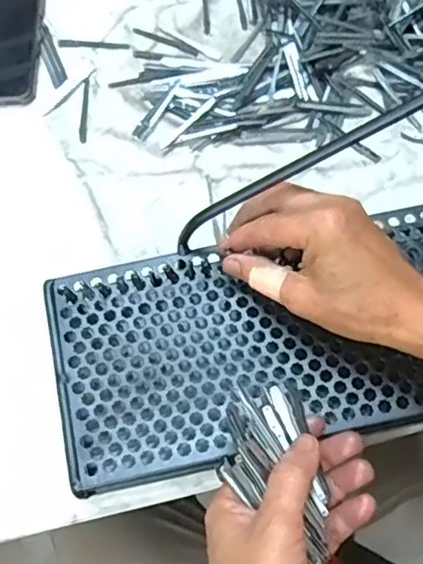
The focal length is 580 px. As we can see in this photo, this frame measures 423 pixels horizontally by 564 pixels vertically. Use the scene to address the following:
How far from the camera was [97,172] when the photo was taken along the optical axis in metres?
0.511

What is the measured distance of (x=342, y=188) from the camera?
50.2 cm

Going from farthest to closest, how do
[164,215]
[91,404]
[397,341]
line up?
1. [164,215]
2. [91,404]
3. [397,341]

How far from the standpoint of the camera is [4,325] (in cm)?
46.7

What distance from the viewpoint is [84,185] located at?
502 mm

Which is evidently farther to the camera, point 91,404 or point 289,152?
point 289,152

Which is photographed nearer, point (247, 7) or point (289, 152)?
point (289, 152)

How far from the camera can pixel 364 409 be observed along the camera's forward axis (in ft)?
1.198

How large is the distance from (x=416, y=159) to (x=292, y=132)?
0.109m

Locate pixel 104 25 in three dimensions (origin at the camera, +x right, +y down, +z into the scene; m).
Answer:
(-0.103, -0.248, 0.577)

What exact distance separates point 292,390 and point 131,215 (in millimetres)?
214

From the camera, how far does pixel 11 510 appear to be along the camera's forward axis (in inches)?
16.03

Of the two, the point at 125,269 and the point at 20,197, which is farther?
the point at 20,197

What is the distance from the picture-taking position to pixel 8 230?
0.494 metres

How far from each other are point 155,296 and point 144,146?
184mm

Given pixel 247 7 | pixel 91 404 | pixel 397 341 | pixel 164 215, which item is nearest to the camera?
pixel 397 341

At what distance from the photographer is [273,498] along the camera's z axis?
29.3 centimetres

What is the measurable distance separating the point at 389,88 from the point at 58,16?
325mm

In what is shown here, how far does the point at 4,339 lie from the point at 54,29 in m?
0.311

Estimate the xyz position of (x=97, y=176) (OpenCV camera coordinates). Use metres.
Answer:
(-0.099, -0.091, 0.508)

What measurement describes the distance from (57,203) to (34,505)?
9.62 inches

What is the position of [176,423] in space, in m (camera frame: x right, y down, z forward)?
(-0.022, 0.090, 0.366)

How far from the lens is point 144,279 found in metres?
0.399
